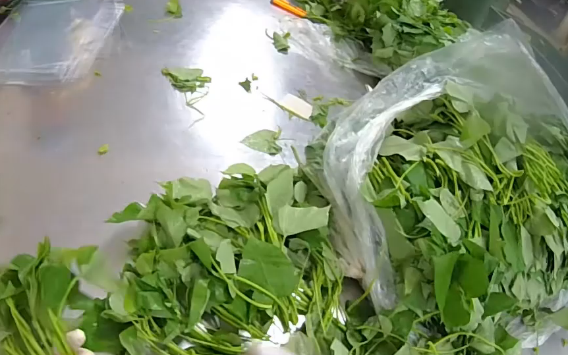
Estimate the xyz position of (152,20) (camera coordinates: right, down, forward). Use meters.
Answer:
(-0.326, -0.432, 0.983)

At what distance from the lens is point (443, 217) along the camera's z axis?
1.741 ft

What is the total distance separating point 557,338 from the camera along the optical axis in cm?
67.2

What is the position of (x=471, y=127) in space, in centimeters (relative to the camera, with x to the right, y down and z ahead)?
(28.1, -8.4, 55.9)

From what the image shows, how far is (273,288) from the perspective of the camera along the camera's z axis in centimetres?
52.4

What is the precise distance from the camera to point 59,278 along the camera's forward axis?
12.17 inches

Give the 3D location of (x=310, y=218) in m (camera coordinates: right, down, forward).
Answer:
(0.038, 0.057, 0.569)

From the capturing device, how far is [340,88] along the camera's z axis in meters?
1.012

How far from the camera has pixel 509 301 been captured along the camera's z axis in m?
0.565

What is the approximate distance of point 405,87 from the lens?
0.648 meters

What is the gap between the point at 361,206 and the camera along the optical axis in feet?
1.837

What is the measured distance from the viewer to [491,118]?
595mm
